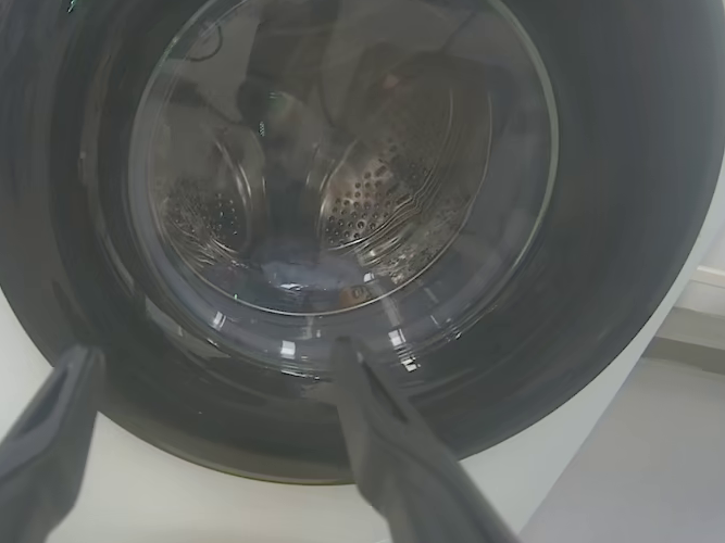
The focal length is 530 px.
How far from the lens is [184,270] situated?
15.83 inches

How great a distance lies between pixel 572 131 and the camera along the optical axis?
40.0 centimetres

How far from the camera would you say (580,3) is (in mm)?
352

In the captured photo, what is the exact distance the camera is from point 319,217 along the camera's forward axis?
424 mm

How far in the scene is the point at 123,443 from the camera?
0.44m

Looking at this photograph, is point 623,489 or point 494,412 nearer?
point 494,412

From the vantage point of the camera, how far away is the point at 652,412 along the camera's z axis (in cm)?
132.1

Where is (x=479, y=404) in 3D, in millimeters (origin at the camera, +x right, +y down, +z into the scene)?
(92, 108, 455)

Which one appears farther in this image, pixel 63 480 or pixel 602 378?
pixel 602 378

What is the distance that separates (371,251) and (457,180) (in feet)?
0.27

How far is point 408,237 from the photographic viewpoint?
1.483 feet

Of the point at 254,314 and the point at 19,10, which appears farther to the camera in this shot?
the point at 254,314

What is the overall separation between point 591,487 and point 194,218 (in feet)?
2.94

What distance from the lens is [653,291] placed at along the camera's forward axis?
43.6 centimetres

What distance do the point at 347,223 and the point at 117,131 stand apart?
18.7 centimetres

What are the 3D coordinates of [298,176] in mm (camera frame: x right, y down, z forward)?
(-48, -72, 404)

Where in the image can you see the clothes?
(297, 275)

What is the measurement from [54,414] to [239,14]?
1.052ft
